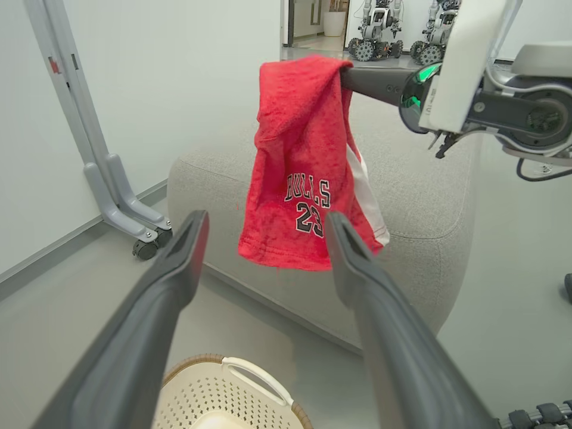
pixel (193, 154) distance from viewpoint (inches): 22
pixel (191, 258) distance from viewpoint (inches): 3
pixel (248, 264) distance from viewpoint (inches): 21
